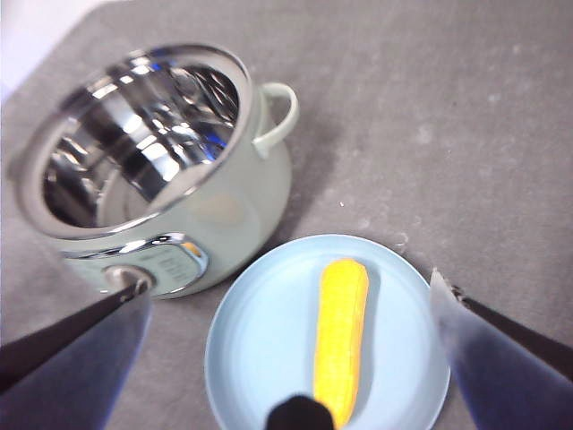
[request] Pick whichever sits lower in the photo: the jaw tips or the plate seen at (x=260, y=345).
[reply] the plate seen at (x=260, y=345)
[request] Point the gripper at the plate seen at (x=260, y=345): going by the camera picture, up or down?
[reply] down
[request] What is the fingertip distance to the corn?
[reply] 19.8 centimeters
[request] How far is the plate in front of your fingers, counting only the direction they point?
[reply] 17.6 centimeters
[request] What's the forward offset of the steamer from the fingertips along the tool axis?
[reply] 19.7 centimeters
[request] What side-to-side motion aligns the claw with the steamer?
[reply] 5.6 centimeters left
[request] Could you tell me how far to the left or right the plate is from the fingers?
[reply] 2.9 centimeters left
